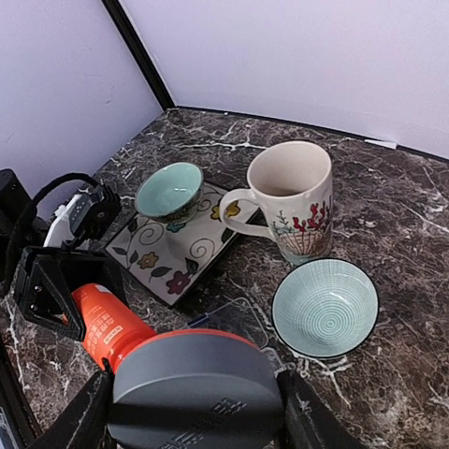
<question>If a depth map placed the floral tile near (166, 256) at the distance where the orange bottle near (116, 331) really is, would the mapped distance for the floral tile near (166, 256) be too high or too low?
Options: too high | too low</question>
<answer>too low</answer>
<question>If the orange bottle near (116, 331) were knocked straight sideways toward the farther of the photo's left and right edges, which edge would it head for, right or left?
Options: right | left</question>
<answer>right</answer>
